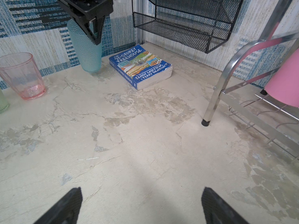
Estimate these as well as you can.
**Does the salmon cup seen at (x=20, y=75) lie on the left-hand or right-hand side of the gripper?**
left

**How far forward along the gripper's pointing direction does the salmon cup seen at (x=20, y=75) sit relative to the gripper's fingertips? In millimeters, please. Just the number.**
274

